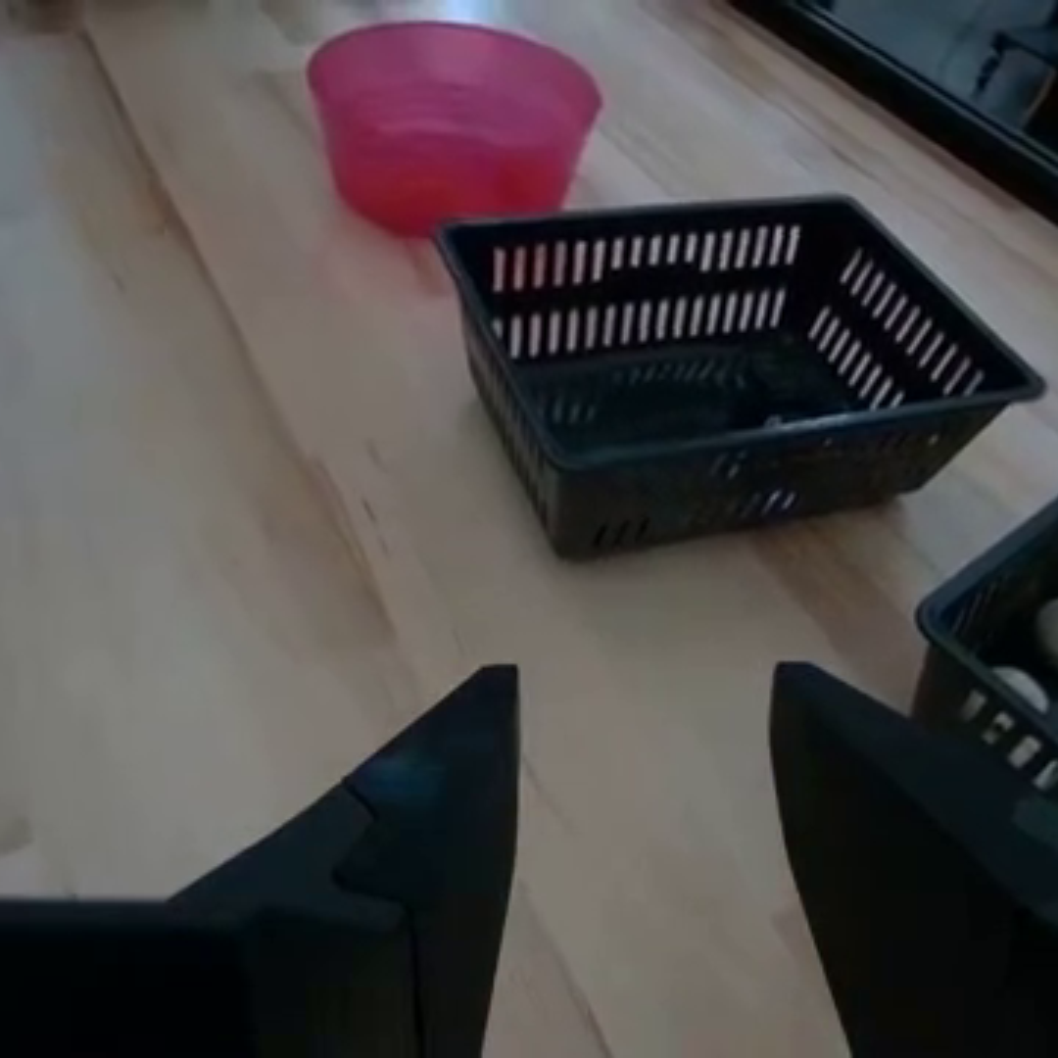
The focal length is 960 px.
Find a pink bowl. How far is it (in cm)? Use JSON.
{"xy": [459, 107], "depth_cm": 43.1}
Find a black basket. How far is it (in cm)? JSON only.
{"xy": [739, 377], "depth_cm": 34.2}
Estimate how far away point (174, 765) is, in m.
0.22
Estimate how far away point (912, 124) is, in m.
0.52
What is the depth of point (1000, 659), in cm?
26.5
